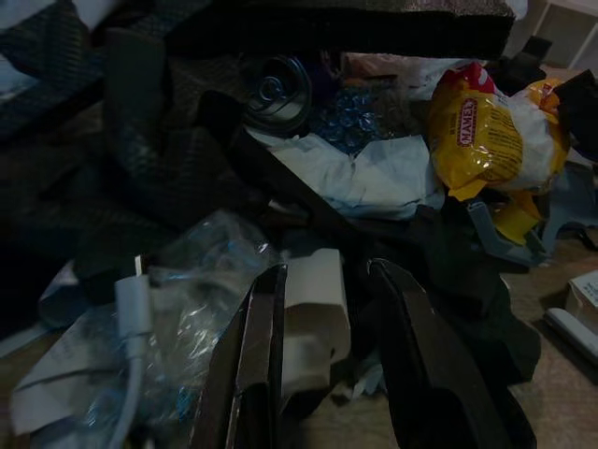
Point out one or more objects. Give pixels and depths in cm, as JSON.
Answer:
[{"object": "yellow snack packet", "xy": [491, 126], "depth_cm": 19.0}]

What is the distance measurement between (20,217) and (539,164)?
230 millimetres

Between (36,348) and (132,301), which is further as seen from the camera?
(36,348)

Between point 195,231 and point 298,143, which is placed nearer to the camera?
point 195,231

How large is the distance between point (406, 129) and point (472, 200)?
51 mm

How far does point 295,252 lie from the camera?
154 mm

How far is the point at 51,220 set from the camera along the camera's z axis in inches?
4.68

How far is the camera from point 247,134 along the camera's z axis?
0.514 feet

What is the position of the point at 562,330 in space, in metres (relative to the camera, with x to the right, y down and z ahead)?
(0.131, 0.055, 0.191)

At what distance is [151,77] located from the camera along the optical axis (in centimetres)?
12.1

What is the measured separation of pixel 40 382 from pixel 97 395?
19mm

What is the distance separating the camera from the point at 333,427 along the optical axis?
143 millimetres

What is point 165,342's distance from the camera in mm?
108

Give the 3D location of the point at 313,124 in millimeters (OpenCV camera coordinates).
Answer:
(7, -51, 204)

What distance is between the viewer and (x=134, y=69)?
0.119m

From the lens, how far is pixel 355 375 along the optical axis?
0.152 meters
